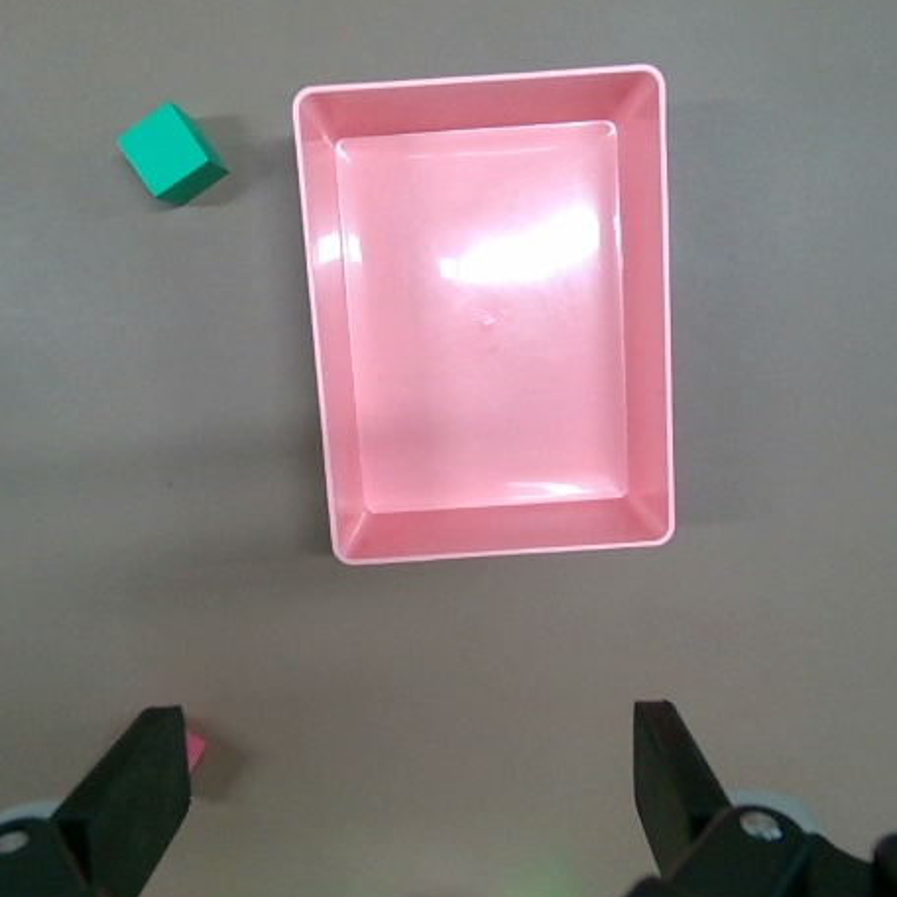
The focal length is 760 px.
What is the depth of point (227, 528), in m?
0.64
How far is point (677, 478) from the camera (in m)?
0.63
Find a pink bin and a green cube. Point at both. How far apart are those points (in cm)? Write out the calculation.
Pink bin: pixel (321, 311), depth ≈ 52.3 cm
Green cube: pixel (170, 154), depth ≈ 54.2 cm
Difference across the image ≈ 16.2 cm
Depth difference = 54.2 - 52.3 = 1.9 cm
Distance = sqrt(difference across the image^2 + depth difference^2) = sqrt(16.2^2 + 1.9^2) = 16.3 cm
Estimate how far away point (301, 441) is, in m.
0.63
